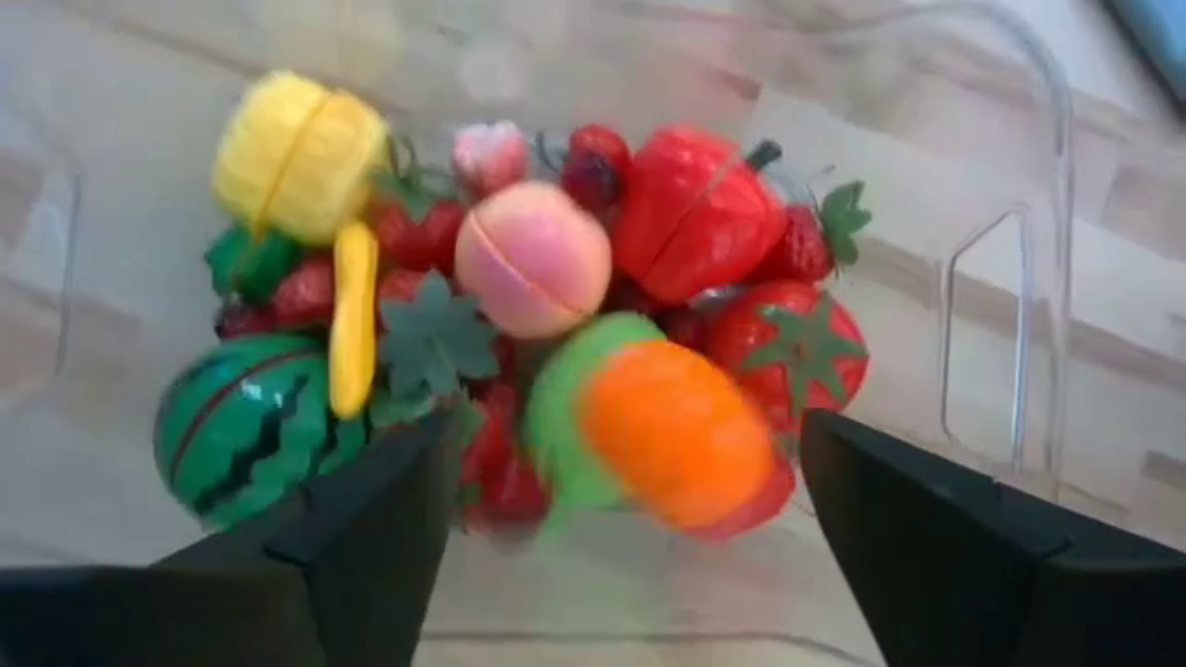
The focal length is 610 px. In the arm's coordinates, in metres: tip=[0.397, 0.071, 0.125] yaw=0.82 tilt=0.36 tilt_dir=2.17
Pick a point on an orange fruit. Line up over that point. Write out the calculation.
Orange fruit: pixel (675, 430)
Spot straight below the gripper: (603, 391)
Error right in the picture: about 0.019 m
Error up in the picture: about -0.011 m
Picture right, in the arm's axes = (cos(yaw), sin(yaw)) = (cos(0.82), sin(0.82)) = (0.682, 0.731)
Picture up, in the arm's axes = (-sin(yaw), cos(yaw)) = (-0.731, 0.682)
Move = error right * picture right + error up * picture up = 0.019 * (0.682, 0.731) + (-0.011) * (-0.731, 0.682) = (0.021, 0.006) m
Target = tip + move = (0.397, 0.071) + (0.021, 0.006) = (0.418, 0.077) m
Length of the move = sqrt(0.021^2 + 0.006^2) = 0.022 m
Lined up before the move (within 0.02 m)? 0.022 >= 0.02, so no
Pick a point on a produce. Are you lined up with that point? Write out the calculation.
Produce: pixel (534, 260)
Spot straight below the gripper: (603, 391)
Error right in the picture: about -0.022 m
Error up in the picture: about 0.041 m
Picture right, in the arm's axes = (cos(yaw), sin(yaw)) = (cos(0.82), sin(0.82)) = (0.682, 0.731)
Picture up, in the arm's axes = (-sin(yaw), cos(yaw)) = (-0.731, 0.682)
Move = error right * picture right + error up * picture up = -0.022 * (0.682, 0.731) + 0.041 * (-0.731, 0.682) = (-0.045, 0.012) m
Target = tip + move = (0.397, 0.071) + (-0.045, 0.012) = (0.352, 0.083) m
Length of the move = sqrt((-0.045)^2 + 0.012^2) = 0.047 m
Lined up (within 0.02 m)? 0.047 >= 0.02, so no
